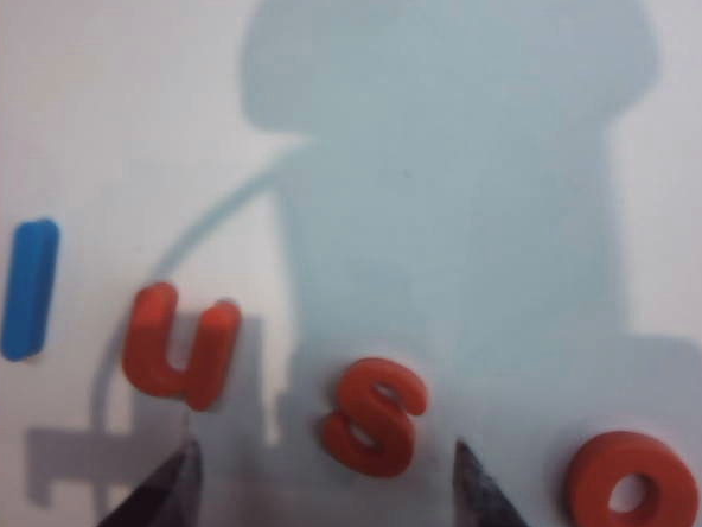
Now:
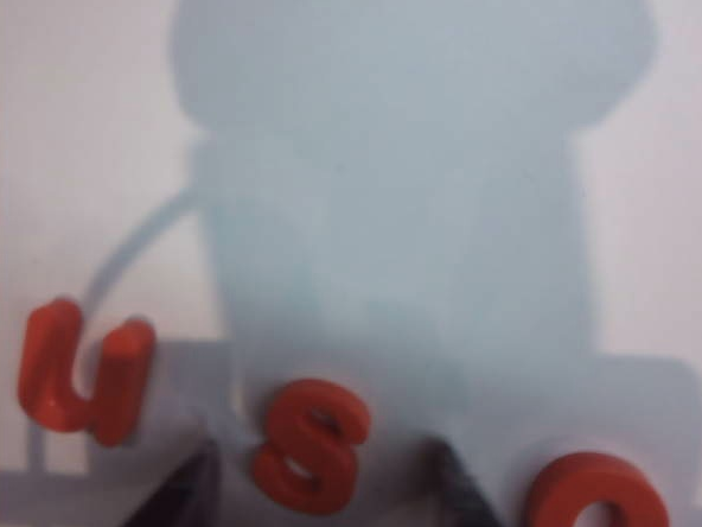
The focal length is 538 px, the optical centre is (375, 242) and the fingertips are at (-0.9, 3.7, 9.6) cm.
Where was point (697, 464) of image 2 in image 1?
out of view
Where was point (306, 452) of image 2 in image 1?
[370, 422]
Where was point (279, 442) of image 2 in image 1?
[346, 411]
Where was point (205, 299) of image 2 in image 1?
[282, 285]
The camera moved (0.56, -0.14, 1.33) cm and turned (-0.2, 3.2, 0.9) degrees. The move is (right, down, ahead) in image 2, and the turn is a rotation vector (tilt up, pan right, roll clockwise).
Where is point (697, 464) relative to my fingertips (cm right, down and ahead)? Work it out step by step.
Match in image 1: out of view, so can't triangulate
Depth ≈ 9.4 cm
Right of the camera = (x − centre x) × depth ÷ focal length = (697 − 375) × 9.4 ÷ 538 = 5.6 cm
Down from the camera = (y − centre y) × depth ÷ focal length = (464 − 242) × 9.4 ÷ 538 = 3.9 cm
From the fingertips = (right, down, depth) − fingertips = (5.6, 3.9, 9.4) − (-0.9, 3.7, 9.6) = (6.5, 0.2, -0.2) cm
Is that point where the fingertips would close? no
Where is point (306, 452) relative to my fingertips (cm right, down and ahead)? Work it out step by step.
Match in image 1: (370, 422)
Lens distortion: small
Without the rotation = (370, 422) rotated by (0.2, -3.2, -0.9) degrees = (343, 421)
Parallax in x = 343 − 306 = 37 px
Pixels from centre = 343 − 375 = -32 px
Depth = (focal length × move right − pixels from centre × move ahead) ÷ parallax = (538 × 0.56 − (-32) × 1.33) ÷ 37 = (301.28 − (-42.56)) ÷ 37 = 343.84 ÷ 37 = 9.3 cm
Right of the camera = (x − centre x) × depth ÷ focal length = (306 − 375) × 9.3 ÷ 538 = -1.2 cm
Down from the camera = (y − centre y) × depth ÷ focal length = (452 − 242) × 9.3 ÷ 538 = 3.6 cm
From the fingertips = (right, down, depth) − fingertips = (-1.2, 3.6, 9.3) − (-0.9, 3.7, 9.6) = (-0.3, -0.1, -0.3) cm
Is that point where the fingertips would close? yes
